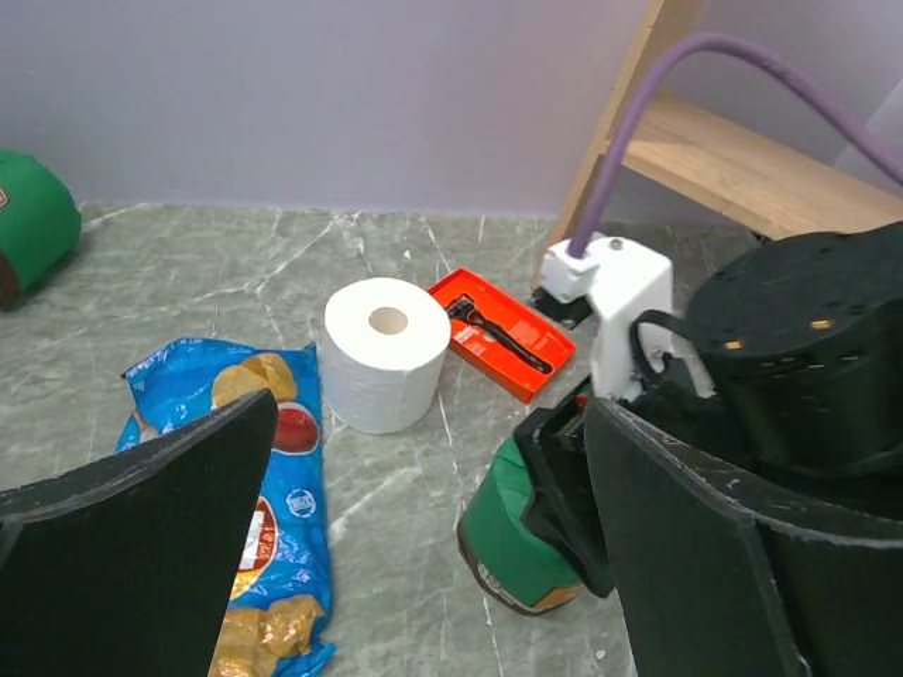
> Which way, left or right, should the green canister located at (38,212) be dragged across the image to reach the blue chip bag located at (192,377)?
Right
> For the white paper towel roll located at (384,344) to reach the location of the blue chip bag located at (192,377), what distances along the camera's left/right, up/down and forward/back are needed? [centimetres]
16.7 centimetres to the left, 2.8 centimetres down, 0.5 centimetres forward
> which way does the green canister located at (38,212) move in the image to get to the orange tray located at (522,377), up or down?
Down
